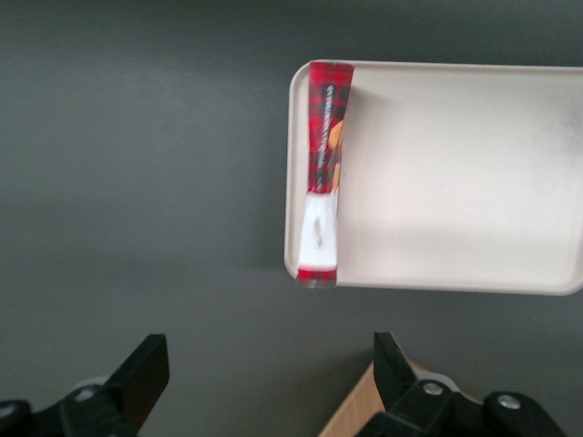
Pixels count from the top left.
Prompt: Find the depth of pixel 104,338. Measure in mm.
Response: 492 mm or so.

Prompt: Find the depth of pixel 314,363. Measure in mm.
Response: 483 mm or so.

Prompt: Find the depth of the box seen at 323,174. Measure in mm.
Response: 328 mm or so.

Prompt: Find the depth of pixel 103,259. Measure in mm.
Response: 470 mm or so.

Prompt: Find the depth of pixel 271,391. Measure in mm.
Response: 495 mm or so.

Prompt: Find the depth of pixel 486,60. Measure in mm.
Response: 400 mm or so.

